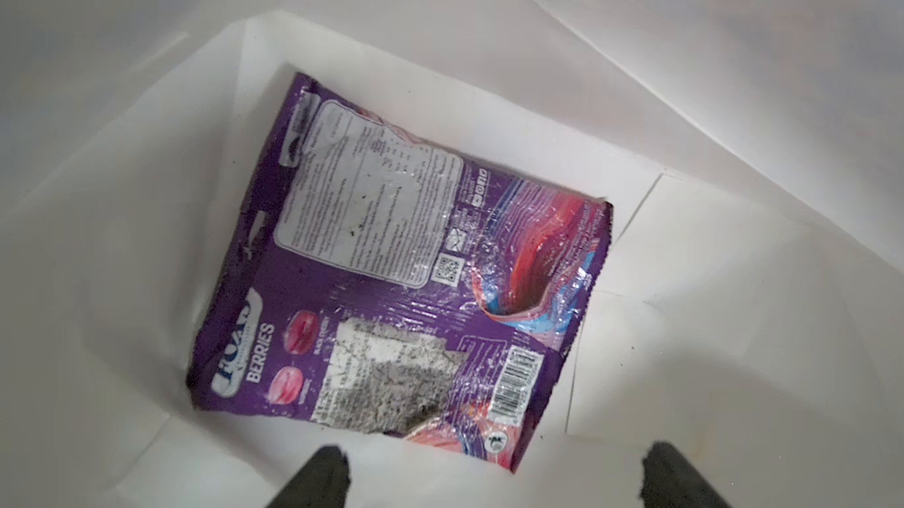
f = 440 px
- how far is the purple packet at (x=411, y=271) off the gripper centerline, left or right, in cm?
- 3.5 cm left
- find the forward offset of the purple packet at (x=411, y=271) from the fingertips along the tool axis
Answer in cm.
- 11.4 cm
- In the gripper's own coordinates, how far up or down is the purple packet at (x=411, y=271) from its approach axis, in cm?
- 2.5 cm down
